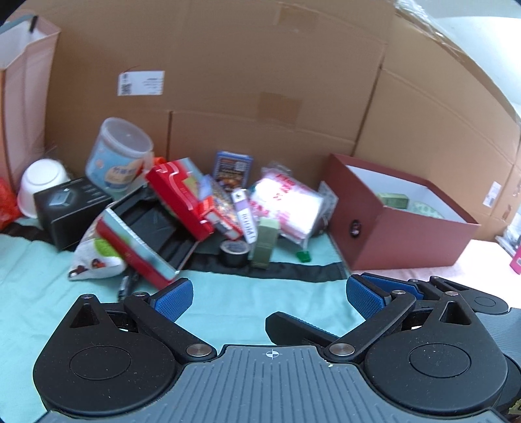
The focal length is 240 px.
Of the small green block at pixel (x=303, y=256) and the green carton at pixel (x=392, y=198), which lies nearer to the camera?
small green block
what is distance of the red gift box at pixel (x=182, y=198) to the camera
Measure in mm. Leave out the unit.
255
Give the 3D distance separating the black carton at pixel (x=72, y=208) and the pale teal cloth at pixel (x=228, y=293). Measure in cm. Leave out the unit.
22.4
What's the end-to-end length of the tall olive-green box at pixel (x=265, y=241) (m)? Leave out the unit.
0.065
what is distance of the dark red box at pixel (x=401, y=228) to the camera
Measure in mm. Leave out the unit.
290
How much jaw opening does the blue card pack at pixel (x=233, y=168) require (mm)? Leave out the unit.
62
